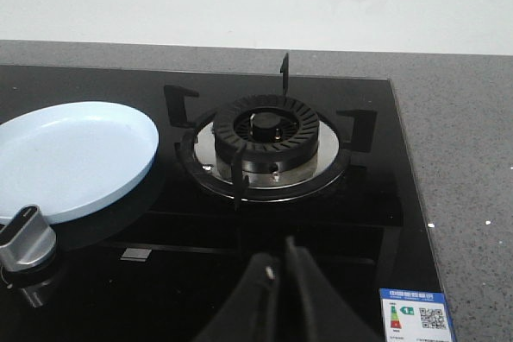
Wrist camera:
Q1. What forward advance puts the fingertips level with the plate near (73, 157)? Answer in inches. Number only.
A1. 12.2

Q2. Figure out the three-component gripper-frame offset to the label. Answer in inches. Number only. Use signs: + is left and up and forward.
A2. (-3.7, -5.2, 5.6)

Q3. For the next grasp on the plate, shift left or shift right?
A3. left

